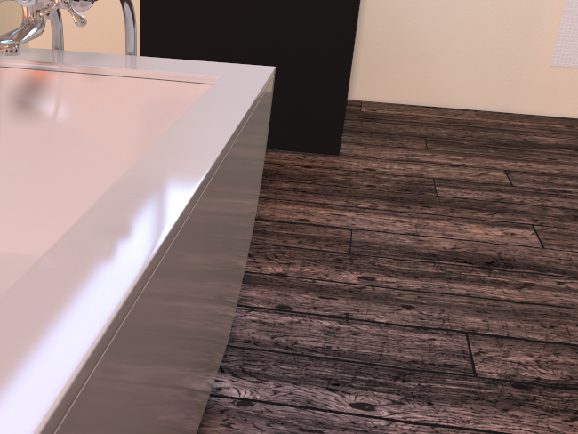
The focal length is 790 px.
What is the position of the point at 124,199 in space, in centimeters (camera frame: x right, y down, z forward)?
(-17, -2, 83)

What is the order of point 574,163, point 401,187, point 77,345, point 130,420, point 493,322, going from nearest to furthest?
point 77,345 < point 130,420 < point 493,322 < point 401,187 < point 574,163

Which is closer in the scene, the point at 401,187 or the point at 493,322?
the point at 493,322

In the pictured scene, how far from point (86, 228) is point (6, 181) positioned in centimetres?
87

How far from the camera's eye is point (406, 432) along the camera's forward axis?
1.59 meters

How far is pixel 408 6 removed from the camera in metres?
4.20

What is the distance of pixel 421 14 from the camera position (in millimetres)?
4210

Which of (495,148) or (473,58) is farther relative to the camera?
(473,58)

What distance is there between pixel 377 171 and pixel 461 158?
1.53 ft

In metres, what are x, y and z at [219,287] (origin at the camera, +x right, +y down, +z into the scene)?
(-0.11, 0.11, 1.20)

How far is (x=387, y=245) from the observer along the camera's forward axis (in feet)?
8.17

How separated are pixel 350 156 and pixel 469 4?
131 centimetres

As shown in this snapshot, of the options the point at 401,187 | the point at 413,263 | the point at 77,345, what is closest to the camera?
the point at 77,345

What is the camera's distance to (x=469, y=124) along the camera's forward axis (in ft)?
13.3

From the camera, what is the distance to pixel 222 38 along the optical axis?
3.24 metres

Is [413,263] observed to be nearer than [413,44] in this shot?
Yes

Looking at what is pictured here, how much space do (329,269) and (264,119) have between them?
0.87 m

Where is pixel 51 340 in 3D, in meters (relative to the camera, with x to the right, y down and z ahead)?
(-0.17, 0.09, 0.55)

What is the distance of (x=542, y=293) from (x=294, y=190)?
1.00m

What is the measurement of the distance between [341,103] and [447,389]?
176cm

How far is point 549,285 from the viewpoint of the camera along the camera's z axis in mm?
2312

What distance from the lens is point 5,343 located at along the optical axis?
21.3 inches

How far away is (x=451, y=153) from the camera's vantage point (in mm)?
3535
